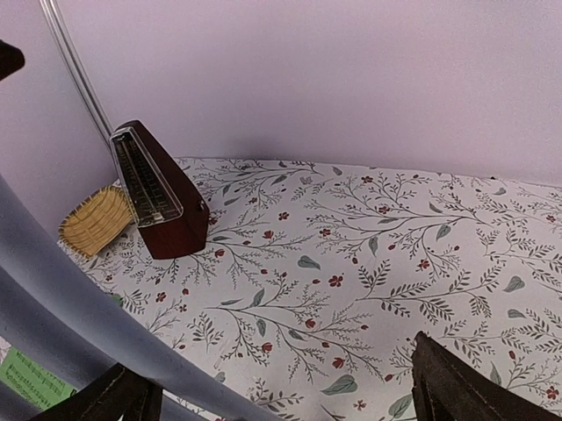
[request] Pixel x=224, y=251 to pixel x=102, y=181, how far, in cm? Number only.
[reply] 54.1
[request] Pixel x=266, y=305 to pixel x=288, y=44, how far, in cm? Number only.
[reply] 37.4
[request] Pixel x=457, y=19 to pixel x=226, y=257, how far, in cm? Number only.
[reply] 45.7
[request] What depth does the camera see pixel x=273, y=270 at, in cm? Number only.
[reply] 37.4
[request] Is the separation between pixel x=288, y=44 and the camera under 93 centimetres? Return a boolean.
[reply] True
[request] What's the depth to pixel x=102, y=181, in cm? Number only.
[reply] 73.0
